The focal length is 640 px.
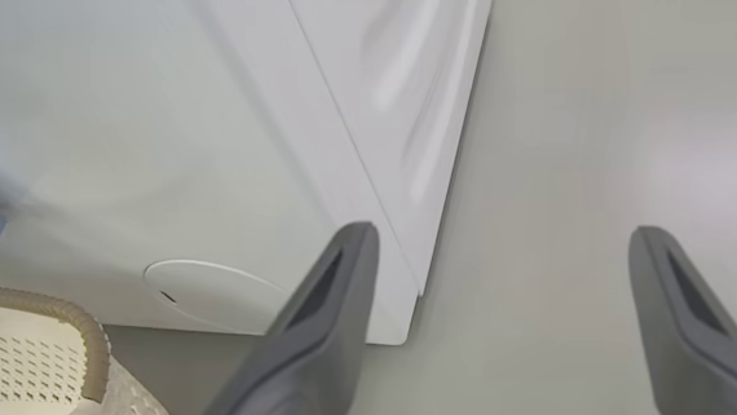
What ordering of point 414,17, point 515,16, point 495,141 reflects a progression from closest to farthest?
point 414,17, point 495,141, point 515,16

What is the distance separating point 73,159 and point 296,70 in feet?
0.412

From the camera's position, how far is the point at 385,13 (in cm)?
38.4

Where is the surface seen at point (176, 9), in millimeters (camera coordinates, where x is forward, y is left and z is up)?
(233, 68, 71)

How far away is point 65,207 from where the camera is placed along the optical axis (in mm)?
384

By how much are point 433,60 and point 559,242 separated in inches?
6.75

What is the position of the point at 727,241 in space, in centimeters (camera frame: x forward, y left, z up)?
(43.1, -26.2, -2.7)

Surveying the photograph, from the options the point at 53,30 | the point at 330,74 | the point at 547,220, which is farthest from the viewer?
the point at 547,220

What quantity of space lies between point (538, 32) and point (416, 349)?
1.166 feet

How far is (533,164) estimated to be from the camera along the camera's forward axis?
0.531 metres

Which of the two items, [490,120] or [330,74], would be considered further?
[490,120]

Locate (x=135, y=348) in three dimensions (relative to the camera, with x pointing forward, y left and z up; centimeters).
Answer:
(54.3, 17.8, -10.8)

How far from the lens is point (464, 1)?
0.557 m

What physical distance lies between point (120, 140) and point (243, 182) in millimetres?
58

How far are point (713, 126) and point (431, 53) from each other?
0.251 metres

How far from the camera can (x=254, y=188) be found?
1.058ft

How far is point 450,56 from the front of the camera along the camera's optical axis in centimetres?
51.7

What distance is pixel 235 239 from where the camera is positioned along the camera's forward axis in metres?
0.373

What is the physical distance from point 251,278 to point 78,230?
4.07 inches

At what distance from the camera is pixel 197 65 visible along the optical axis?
0.256 meters

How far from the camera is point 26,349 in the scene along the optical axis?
46.9cm

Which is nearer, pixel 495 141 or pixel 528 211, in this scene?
pixel 528 211

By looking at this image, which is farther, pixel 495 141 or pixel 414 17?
pixel 495 141
